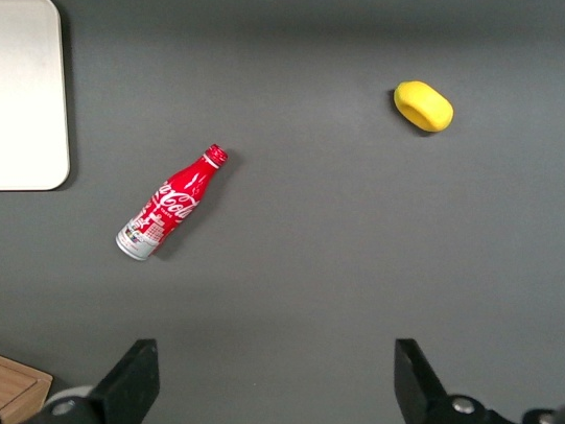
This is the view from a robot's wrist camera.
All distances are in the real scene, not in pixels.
- Please determine how far apart the spot at (x=501, y=171) and the spot at (x=157, y=400) are.
- ~612 millimetres
- Where along the depth axis is the spot at (x=217, y=203), counting from the camera?
- ~581 millimetres
- What's the z-distance of the spot at (x=262, y=202) from the camera?
- ~579 millimetres
- distance from camera to the spot at (x=157, y=400)?
- ~613 millimetres
- At what distance from the camera does the spot at (x=286, y=417) appear?
- ~611 millimetres
- Tell me how far into the scene the spot at (x=423, y=278) sits, measured from the camera.
- ~583 millimetres
- What's the depth of the spot at (x=501, y=171) in this frame?
- ~565 millimetres
- Report the point-to-point distance between the spot at (x=286, y=417) and the spot at (x=262, y=202).
- ~329 millimetres
